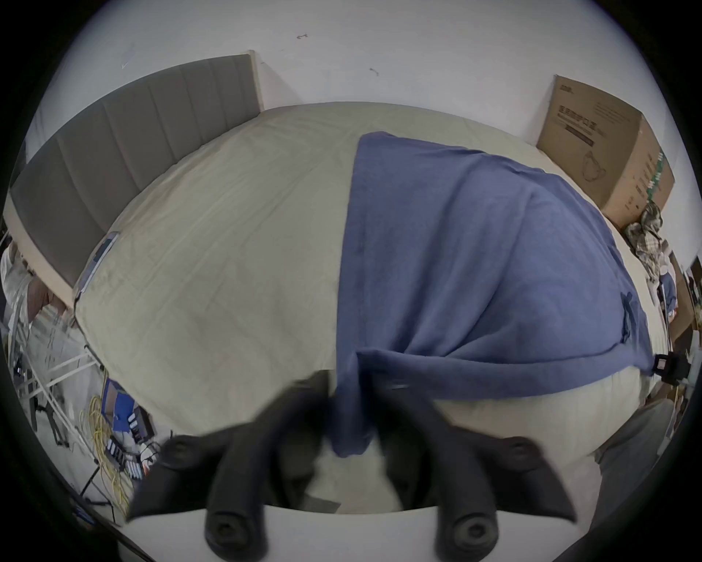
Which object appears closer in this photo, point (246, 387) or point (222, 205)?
point (246, 387)

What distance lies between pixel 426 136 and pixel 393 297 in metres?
0.460

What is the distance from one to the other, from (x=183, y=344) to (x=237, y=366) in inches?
2.41

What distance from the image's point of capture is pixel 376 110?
0.593 meters

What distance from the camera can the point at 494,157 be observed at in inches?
13.01

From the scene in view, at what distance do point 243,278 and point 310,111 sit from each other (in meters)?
0.799

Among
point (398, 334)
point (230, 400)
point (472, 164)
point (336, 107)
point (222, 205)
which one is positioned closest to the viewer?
point (230, 400)

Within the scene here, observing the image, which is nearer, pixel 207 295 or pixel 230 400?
pixel 230 400

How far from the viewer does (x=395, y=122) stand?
0.476 meters

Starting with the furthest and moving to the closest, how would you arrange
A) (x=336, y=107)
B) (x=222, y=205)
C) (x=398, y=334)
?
(x=336, y=107) > (x=222, y=205) > (x=398, y=334)

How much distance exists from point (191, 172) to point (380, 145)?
1.370 ft

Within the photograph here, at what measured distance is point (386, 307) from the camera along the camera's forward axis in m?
0.165

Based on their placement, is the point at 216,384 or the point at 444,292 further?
the point at 444,292

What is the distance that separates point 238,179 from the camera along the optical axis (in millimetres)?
285

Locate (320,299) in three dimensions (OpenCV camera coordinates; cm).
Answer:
(-2.4, 1.4, 16.0)

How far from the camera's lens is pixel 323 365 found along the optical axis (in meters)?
0.132

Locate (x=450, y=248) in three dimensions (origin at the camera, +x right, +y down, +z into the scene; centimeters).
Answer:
(10.4, -3.5, 20.2)

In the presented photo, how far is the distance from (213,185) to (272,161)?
112mm

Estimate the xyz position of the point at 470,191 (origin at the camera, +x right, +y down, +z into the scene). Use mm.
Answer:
(177, -135, 258)

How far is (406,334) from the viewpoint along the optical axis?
15.8cm

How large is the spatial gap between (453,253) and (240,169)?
373mm

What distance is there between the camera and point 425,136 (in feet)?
1.319

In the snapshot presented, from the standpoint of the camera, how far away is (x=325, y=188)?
251mm
